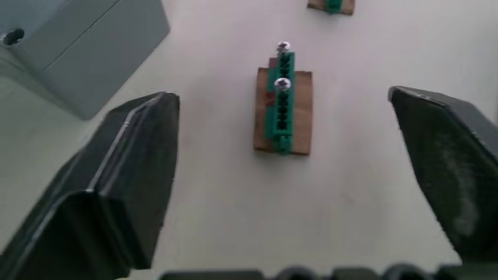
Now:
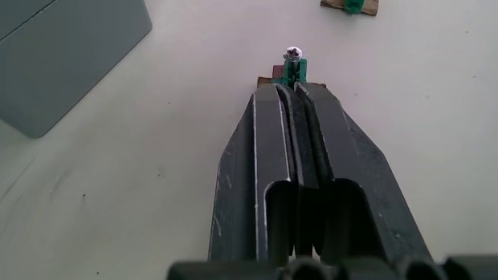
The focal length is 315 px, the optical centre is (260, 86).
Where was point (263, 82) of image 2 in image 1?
[262, 71]
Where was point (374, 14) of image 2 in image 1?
[351, 14]
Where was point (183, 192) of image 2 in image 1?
[204, 154]
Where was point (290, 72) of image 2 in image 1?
[282, 62]
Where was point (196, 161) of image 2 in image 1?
[212, 131]
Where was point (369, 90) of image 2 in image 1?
[344, 75]
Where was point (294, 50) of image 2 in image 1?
[283, 44]
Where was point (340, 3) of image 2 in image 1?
[322, 5]
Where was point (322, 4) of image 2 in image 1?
[308, 6]
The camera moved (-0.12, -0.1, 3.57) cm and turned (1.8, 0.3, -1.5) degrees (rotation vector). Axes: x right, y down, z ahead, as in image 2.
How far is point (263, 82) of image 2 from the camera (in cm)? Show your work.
Same point in image 1: (262, 71)
Lens distortion: small
Without the rotation = (262, 71) rotated by (-1.8, -0.3, 1.5) degrees = (261, 81)
Parallax in x = 261 - 263 = -2 px, too small to triangulate
Depth by eye ~ 12.6 cm
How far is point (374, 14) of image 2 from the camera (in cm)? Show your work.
Same point in image 1: (351, 14)
Lens distortion: small
Without the rotation = (351, 14) rotated by (-1.8, -0.3, 1.5) degrees = (350, 27)
Parallax in x = 350 - 374 = -24 px
Pixels from centre = 350 - 260 = 90 px
Depth = (focal length * move right - pixels from centre * move ahead) / parallax = (315 * (-0.12) - 90 * 3.57) / (-24) = (-37.8 - 321.3) / (-24) = -359.1 / (-24) = 15.0 cm
